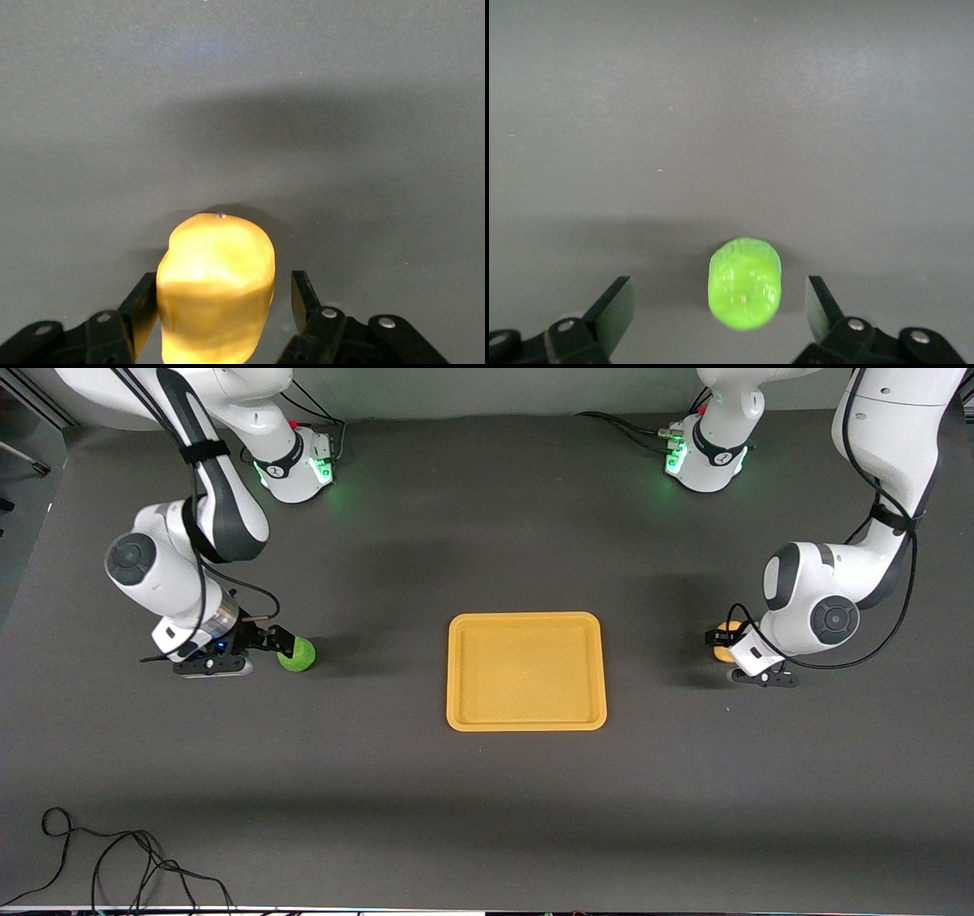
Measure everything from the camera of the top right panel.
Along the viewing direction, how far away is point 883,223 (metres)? 0.294 metres
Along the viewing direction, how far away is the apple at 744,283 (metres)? 0.241 metres
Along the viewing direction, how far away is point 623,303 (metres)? 0.139 metres
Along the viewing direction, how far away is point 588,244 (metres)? 0.310 metres
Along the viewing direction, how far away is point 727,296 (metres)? 0.240 metres
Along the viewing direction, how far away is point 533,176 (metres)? 0.307 metres
